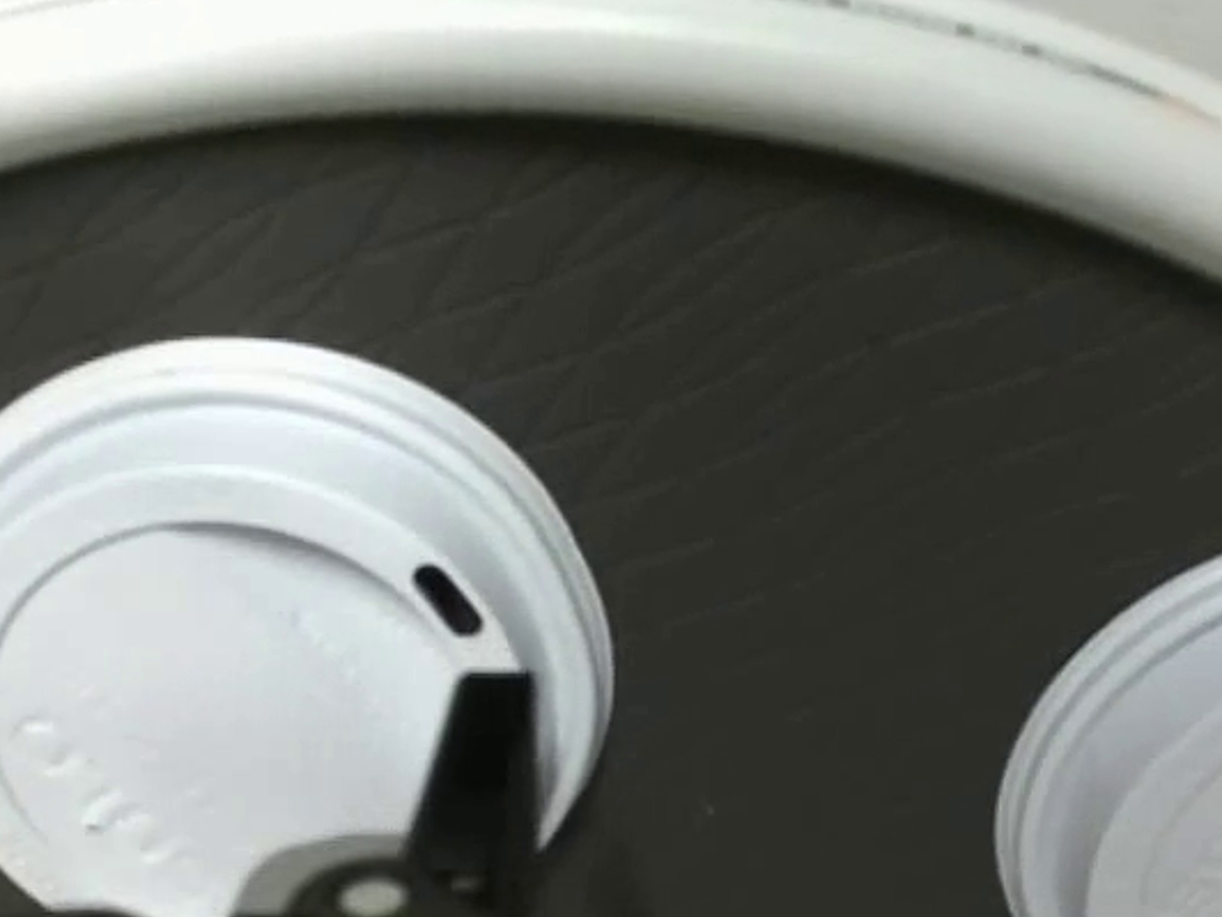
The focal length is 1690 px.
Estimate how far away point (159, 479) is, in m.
0.194
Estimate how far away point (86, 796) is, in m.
0.214
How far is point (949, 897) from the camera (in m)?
0.249
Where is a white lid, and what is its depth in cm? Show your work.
Position in the image: (242, 541)
Endpoints: (157, 346), (313, 839)
Span in pixels = √((313 − 157)² + (839 − 346)²) = 517 px
True span ≈ 6.5 cm
Depth = focal length × true span / span in pixels = 1690 × 6.5 / 517 = 21.2 cm
